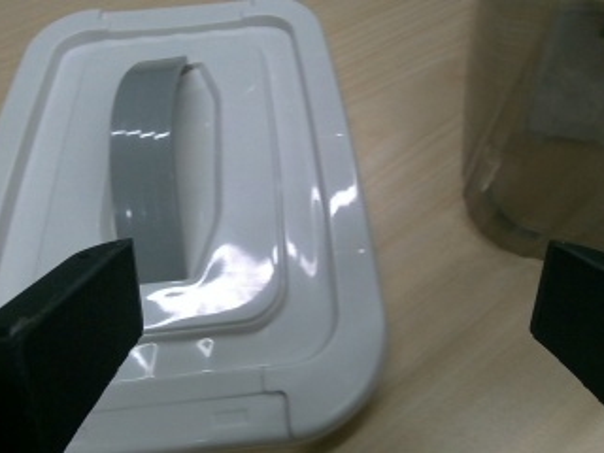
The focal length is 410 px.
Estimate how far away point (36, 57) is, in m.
0.231
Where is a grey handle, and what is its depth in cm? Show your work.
Position in the image: (148, 178)
Endpoints: (109, 168), (175, 170)
Span in the image = √((175 - 109)² + (170 - 168)²) = 66 px
Actual span ≈ 2.6 cm
Distance = focal length × actual span / span in the image = 410 × 2.6 / 66 = 16.2 cm
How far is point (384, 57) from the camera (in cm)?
23.8
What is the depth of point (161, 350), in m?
0.150
